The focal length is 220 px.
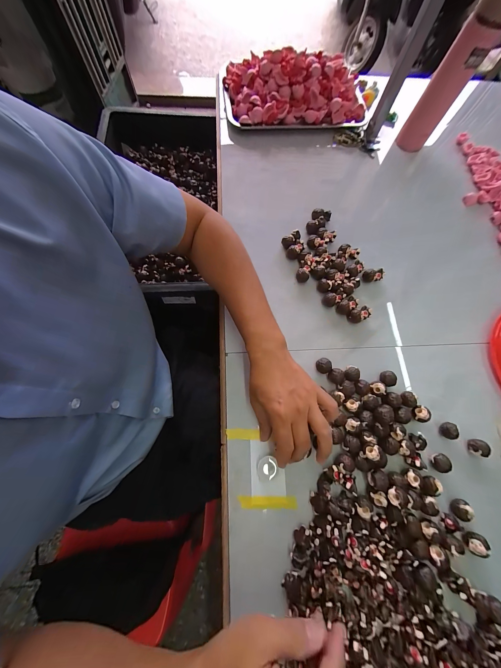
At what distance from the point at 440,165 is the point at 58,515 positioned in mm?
982

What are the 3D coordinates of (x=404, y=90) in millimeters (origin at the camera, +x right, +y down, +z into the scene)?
(458, -725, 668)

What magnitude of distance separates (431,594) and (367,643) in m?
0.098

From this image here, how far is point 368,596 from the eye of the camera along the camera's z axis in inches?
10.74

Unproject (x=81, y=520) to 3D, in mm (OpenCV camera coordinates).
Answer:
(-292, 321, 387)

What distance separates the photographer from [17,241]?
0.176m

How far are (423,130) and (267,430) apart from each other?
0.742 m

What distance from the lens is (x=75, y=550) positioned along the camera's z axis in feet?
1.582

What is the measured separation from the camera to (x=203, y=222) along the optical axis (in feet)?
1.072

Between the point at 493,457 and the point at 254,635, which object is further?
the point at 493,457

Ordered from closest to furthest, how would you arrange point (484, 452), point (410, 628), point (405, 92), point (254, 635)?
point (254, 635), point (410, 628), point (484, 452), point (405, 92)

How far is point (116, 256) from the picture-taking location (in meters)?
0.256

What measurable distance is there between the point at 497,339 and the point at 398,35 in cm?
259.7

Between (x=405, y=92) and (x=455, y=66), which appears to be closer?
(x=455, y=66)

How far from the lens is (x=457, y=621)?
280mm

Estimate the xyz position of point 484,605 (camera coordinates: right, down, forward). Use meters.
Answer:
(0.292, 0.338, 0.279)

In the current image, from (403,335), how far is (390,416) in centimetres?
18.6

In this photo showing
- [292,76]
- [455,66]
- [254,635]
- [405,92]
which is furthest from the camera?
[405,92]

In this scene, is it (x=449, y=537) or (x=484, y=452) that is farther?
(x=484, y=452)

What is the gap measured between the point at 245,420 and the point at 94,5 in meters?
2.168

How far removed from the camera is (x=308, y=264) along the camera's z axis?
16.76 inches

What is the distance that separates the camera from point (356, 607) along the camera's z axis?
27.5 centimetres

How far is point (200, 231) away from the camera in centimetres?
33.4
